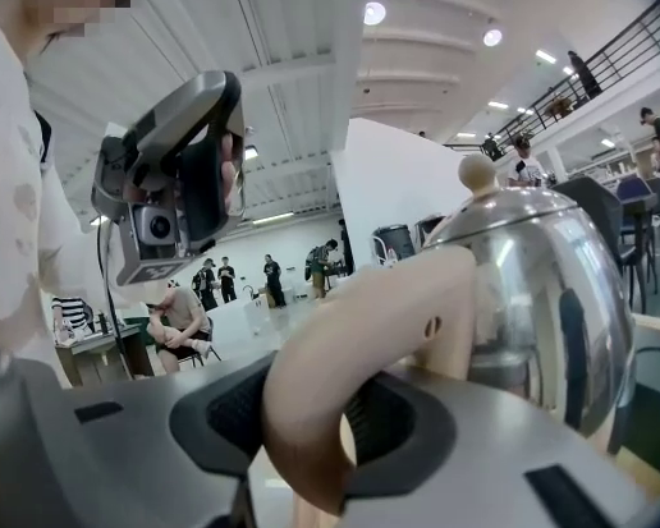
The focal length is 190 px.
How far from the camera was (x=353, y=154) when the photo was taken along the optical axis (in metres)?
2.950

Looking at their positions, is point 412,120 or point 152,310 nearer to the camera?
point 152,310

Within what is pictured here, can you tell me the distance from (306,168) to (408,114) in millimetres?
5263

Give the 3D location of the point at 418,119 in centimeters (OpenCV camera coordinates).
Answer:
(332.8, -517.0, 573.9)

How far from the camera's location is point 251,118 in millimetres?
1903

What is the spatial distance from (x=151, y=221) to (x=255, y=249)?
574.7cm

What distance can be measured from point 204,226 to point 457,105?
8327 mm

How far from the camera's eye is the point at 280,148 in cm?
270.2

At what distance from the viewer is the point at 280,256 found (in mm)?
5591

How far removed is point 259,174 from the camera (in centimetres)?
324.7

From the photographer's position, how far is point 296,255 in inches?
223.84

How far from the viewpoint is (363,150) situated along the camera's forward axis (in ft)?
9.846

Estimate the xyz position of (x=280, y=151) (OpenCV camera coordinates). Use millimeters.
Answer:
(-770, -1820, 2771)

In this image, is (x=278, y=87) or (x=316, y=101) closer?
(x=278, y=87)

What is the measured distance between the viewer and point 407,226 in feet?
9.464

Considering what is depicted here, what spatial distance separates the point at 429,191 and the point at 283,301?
4.527m

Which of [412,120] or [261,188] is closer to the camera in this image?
[261,188]
